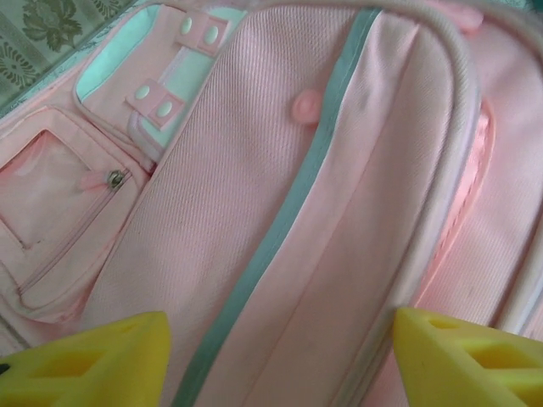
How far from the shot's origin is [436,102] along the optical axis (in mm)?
112

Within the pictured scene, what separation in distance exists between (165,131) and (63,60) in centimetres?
32.1

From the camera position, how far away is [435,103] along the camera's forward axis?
112 mm

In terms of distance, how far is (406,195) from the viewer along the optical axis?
0.118m

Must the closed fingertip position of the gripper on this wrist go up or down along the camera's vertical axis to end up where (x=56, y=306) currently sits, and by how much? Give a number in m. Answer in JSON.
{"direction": "down", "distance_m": 0.023}

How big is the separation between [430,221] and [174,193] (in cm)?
12.0

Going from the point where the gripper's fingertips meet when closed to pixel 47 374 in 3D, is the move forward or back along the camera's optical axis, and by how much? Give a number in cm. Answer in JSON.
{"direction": "back", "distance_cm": 2.8}

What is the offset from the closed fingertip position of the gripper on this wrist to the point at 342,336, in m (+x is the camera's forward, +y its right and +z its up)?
(0.023, 0.022, -0.013)

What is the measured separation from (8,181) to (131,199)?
0.351 feet

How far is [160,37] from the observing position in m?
0.258

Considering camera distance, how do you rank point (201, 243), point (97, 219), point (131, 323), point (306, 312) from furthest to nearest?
1. point (97, 219)
2. point (201, 243)
3. point (306, 312)
4. point (131, 323)

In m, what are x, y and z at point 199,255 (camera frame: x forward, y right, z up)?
(0.160, -0.036, -0.025)

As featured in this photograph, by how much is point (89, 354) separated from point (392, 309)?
0.282ft

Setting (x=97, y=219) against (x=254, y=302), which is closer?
(x=254, y=302)

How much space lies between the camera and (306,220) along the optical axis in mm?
140

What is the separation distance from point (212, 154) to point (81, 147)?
0.431 ft

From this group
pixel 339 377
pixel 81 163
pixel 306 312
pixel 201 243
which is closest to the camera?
pixel 339 377

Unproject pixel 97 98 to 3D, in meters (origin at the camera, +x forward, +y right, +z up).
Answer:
(0.260, -0.140, 0.084)

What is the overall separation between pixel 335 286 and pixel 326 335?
0.018 meters

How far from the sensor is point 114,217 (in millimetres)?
201

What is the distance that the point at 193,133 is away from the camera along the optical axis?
177 millimetres

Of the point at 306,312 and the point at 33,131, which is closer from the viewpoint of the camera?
the point at 306,312

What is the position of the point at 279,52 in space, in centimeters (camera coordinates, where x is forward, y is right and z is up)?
(17.1, 0.3, 7.9)

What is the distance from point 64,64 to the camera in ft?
1.280

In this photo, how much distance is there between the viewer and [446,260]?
122 mm

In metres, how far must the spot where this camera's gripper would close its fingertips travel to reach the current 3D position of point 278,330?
0.044

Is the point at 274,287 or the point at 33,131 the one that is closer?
the point at 274,287
